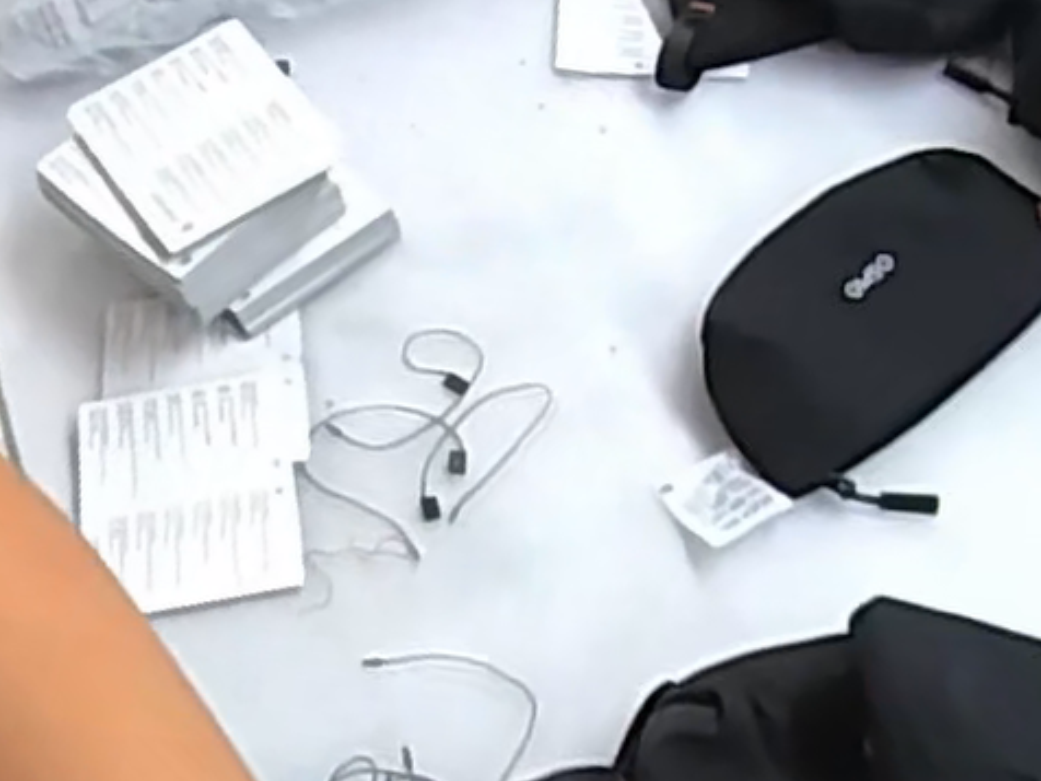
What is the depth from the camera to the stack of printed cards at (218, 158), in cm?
67.4
